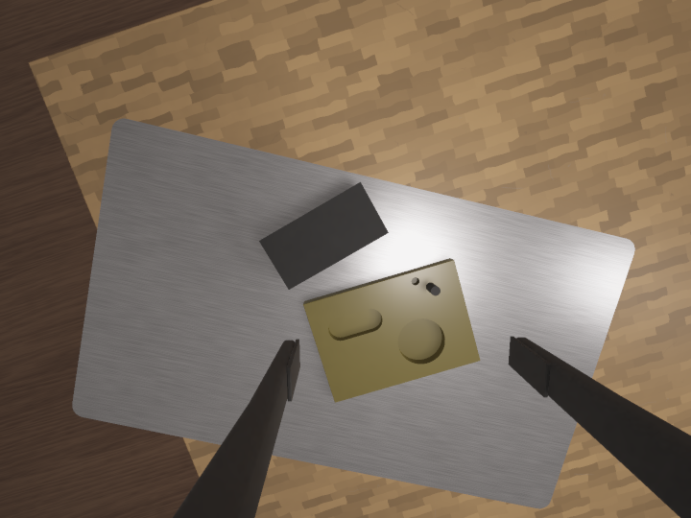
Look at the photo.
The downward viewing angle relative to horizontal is 83 deg.
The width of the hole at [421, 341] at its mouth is 53 mm.
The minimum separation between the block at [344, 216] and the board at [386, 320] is 25 mm.
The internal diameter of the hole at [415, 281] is 9 mm.
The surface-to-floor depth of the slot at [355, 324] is 11 mm.
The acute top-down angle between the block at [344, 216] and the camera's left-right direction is 30 deg.
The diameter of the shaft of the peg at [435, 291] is 10 mm.
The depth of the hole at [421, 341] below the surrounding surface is 12 mm.
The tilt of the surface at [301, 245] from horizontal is 0 deg.
